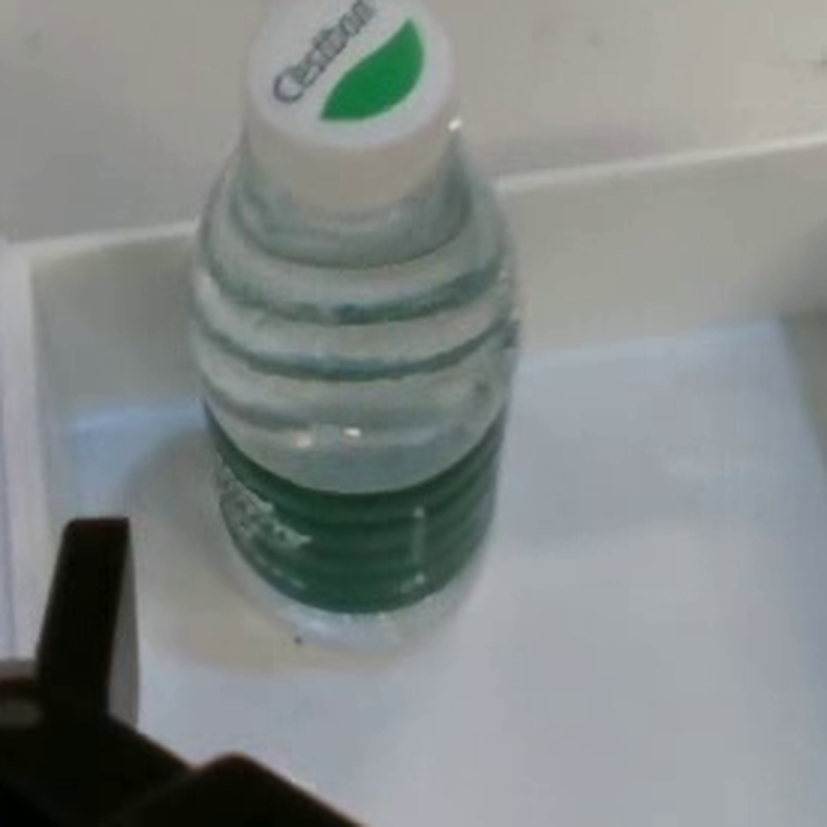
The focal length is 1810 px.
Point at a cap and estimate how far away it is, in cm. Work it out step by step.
Position in the image: (353, 70)
Endpoints: (248, 99), (455, 99)
Size in the image = 455 − 248 = 207 px
Actual size ≈ 3.0 cm
Depth = focal length × actual size ÷ size in the image = 1810 × 3.0 ÷ 207 = 26.2 cm
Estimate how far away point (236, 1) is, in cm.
52.8
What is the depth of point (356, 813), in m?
0.395
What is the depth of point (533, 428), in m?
0.440
